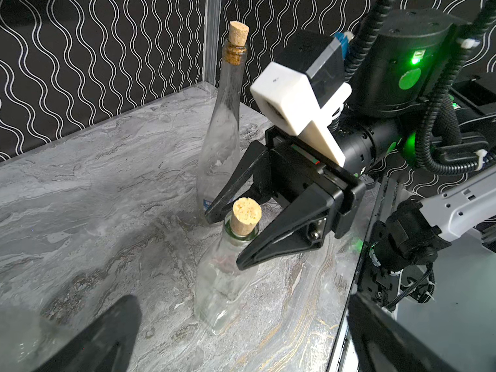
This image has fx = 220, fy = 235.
<question>For the bottle at x=219, y=159 and the cork at x=247, y=210, which is farther from the camera? Reply in plain English.</question>
<answer>Checking the bottle at x=219, y=159 against the cork at x=247, y=210, the farther from the camera turns out to be the bottle.</answer>
<question>2 inches wide hole, the cork at x=247, y=210 pass or not</question>
<answer>yes</answer>
